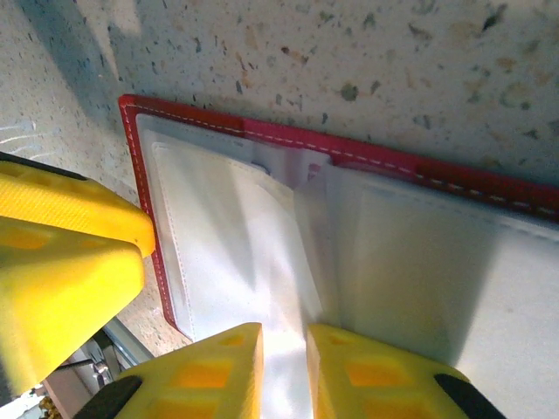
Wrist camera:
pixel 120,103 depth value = 12.4 centimetres
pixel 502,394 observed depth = 6.8 centimetres
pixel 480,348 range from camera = 6.7 centimetres
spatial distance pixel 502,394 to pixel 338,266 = 4.2 centimetres
